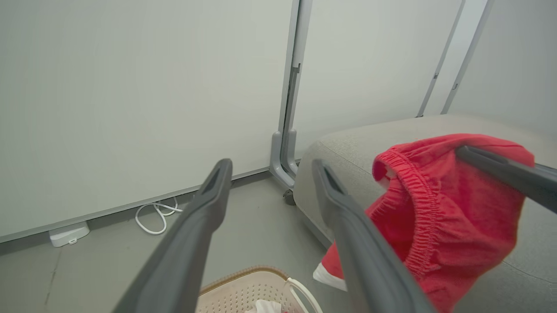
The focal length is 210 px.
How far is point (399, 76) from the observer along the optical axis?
3.657ft

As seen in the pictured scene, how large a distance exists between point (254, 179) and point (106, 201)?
1.746 ft

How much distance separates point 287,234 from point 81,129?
65.0cm

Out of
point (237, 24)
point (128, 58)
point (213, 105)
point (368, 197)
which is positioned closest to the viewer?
point (368, 197)

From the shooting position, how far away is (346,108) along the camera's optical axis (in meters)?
1.02

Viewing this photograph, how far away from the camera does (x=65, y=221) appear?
0.57 metres

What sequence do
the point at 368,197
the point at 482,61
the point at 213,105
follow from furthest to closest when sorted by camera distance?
the point at 482,61, the point at 213,105, the point at 368,197

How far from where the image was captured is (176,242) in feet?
0.21

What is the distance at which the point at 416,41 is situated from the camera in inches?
41.42

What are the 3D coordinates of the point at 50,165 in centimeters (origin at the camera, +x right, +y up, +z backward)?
(-57.3, -3.9, -50.1)

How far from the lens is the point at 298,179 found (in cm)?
65.9

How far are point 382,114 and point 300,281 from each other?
100.2 cm

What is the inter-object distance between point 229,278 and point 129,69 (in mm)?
535

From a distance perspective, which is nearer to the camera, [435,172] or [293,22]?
[435,172]

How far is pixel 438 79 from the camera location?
1284 millimetres

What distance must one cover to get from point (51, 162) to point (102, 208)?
0.19m

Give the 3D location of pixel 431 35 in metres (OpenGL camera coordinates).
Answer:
(0.812, 0.614, -1.097)

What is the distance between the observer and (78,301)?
1.525 ft

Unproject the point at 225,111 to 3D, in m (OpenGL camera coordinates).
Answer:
(-0.177, 0.128, -0.697)

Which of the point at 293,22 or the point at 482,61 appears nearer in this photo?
the point at 293,22

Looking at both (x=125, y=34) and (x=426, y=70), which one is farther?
(x=426, y=70)

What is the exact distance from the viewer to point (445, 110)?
1285 millimetres
